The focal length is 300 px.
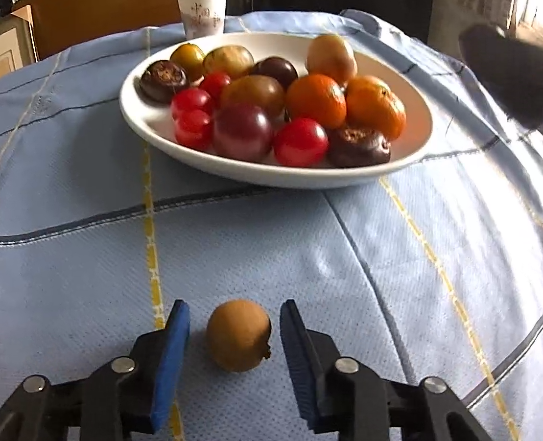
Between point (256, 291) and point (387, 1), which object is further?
point (387, 1)

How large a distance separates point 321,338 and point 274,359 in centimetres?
4.3

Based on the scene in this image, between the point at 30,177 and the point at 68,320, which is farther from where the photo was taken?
the point at 30,177

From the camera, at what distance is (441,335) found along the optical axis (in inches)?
5.36

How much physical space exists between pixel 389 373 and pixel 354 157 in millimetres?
119

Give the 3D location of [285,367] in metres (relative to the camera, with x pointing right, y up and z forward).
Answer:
(0.008, -0.064, 0.122)

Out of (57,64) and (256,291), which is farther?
(57,64)

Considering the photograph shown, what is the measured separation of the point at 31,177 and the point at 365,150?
0.245 m

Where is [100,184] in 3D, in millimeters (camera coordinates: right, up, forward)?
(-115, 26, 181)

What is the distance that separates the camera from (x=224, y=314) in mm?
111

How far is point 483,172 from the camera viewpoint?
235 millimetres

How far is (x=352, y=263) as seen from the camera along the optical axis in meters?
0.160

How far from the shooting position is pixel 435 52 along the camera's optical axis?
1.429 feet

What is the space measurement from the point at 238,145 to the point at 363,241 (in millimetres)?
90

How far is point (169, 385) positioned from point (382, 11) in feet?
5.159

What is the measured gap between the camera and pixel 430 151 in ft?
0.789

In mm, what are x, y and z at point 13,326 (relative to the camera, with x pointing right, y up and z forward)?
(-139, -57, 111)

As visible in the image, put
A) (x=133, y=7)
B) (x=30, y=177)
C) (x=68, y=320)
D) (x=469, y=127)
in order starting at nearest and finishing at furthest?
(x=68, y=320) < (x=30, y=177) < (x=469, y=127) < (x=133, y=7)

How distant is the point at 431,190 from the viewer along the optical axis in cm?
20.8

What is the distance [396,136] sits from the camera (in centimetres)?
20.2

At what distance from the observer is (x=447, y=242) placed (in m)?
0.178

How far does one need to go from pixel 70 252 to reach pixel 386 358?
7.11 inches

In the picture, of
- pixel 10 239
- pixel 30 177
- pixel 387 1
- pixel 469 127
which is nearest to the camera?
pixel 10 239
